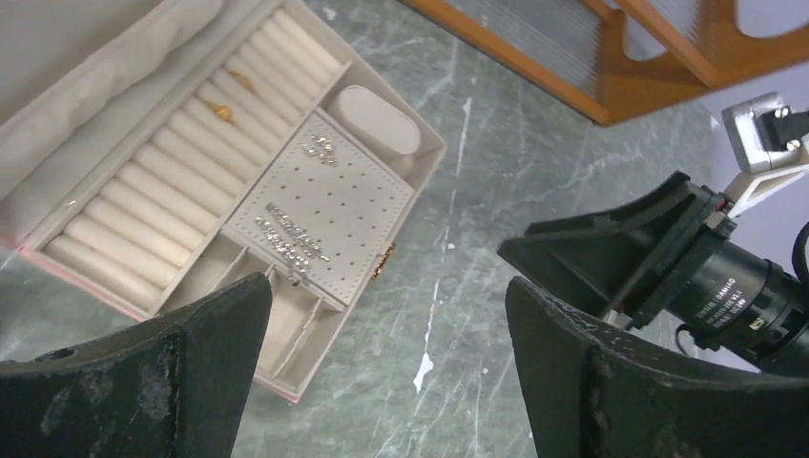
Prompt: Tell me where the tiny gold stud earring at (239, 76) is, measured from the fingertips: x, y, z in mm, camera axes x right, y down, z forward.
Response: (-104, -121, 125)

